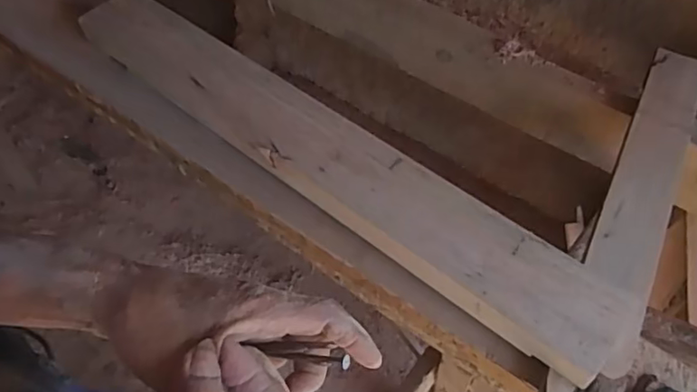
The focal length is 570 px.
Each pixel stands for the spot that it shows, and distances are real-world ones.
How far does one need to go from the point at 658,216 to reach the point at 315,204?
0.438m

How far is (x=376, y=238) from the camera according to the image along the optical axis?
706mm

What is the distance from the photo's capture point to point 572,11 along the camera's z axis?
1.111 metres

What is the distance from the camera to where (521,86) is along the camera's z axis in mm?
950

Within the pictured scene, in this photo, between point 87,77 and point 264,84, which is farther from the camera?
point 87,77

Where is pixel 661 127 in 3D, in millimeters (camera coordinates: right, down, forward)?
(459, -100, 818)

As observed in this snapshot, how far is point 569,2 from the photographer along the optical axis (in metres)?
1.101

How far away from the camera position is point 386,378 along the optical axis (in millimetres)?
1310

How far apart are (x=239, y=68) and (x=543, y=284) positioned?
0.524 metres

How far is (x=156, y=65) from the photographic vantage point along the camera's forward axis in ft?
2.876

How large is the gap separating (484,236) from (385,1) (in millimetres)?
564

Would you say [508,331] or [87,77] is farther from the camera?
[87,77]

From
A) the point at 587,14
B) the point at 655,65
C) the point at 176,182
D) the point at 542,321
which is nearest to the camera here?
the point at 542,321

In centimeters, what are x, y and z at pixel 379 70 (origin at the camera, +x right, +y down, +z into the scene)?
(9.0, -36.7, 164.6)

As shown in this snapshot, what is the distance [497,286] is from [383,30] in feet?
1.981

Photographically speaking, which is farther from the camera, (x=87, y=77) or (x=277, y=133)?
(x=87, y=77)

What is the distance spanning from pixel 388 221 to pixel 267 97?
26.9 cm

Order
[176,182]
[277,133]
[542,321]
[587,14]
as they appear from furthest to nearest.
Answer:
1. [176,182]
2. [587,14]
3. [277,133]
4. [542,321]

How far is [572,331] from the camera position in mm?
602

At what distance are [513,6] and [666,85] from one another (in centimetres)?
41.6

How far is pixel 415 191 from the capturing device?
71.2cm

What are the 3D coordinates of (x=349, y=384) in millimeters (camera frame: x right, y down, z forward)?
(3, 430, 1307)

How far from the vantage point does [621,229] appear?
27.97 inches
